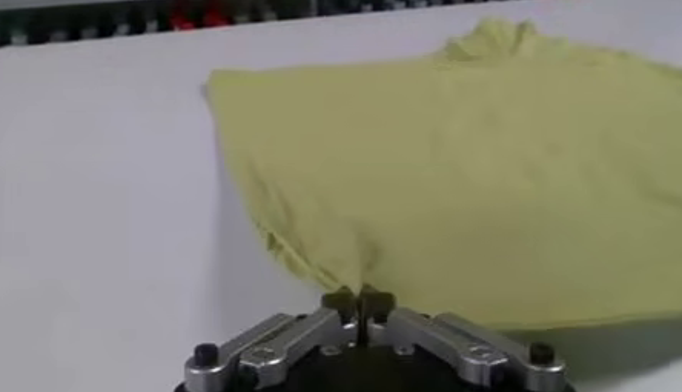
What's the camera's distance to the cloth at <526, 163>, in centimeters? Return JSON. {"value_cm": 42.3}
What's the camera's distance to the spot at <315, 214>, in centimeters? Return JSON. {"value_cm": 36.5}
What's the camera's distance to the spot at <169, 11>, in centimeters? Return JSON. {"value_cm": 121.8}
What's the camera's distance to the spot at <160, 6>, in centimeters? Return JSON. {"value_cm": 122.1}
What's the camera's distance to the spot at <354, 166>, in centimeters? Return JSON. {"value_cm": 41.5}
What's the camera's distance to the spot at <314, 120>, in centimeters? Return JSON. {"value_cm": 47.3}
